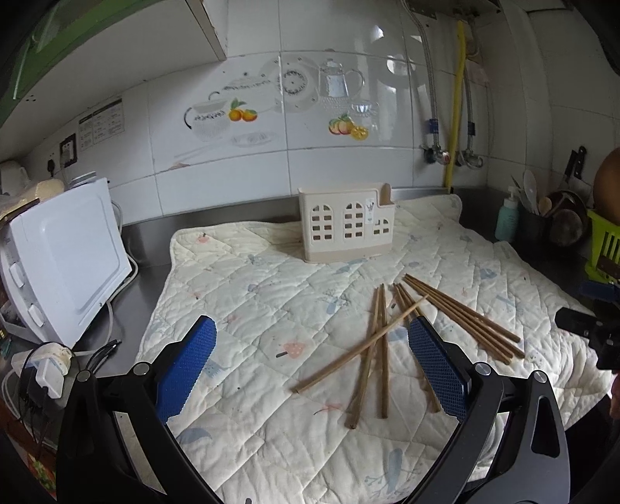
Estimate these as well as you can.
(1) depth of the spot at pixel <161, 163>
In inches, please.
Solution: 18.1in.
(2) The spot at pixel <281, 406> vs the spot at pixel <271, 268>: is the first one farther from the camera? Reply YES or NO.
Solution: NO.
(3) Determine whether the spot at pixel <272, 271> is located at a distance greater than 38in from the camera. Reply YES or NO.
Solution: NO.
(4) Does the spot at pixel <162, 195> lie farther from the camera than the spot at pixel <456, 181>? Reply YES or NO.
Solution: NO.
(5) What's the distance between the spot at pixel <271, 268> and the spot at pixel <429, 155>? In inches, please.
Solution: 19.8in.
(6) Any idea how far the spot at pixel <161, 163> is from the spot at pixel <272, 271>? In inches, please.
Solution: 14.8in.
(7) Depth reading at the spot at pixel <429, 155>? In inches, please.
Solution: 21.9in.
